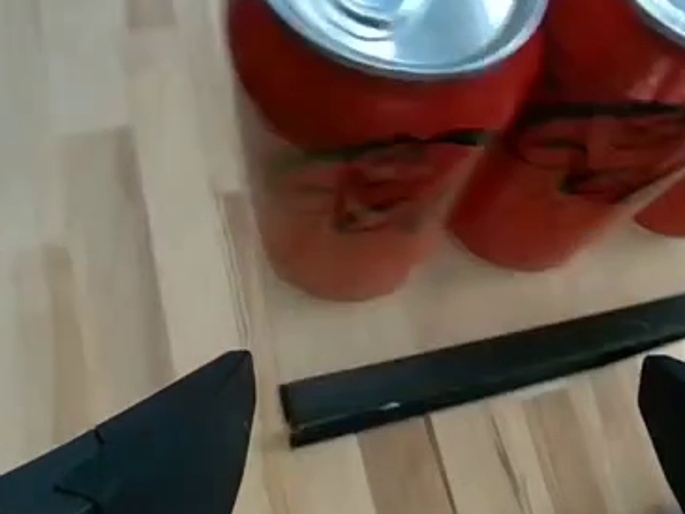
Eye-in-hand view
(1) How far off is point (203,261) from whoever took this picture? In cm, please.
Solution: Around 36.9 centimetres.
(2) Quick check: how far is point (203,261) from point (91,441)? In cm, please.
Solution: Just about 30.0 centimetres.
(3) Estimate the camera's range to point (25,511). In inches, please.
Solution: The camera is 2.3 inches from point (25,511).
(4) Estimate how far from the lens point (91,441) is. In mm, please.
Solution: Somewhere near 74 millimetres.
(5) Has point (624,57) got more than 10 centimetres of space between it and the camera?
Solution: Yep
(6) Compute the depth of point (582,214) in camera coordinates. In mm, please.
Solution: I'd estimate 280 millimetres.
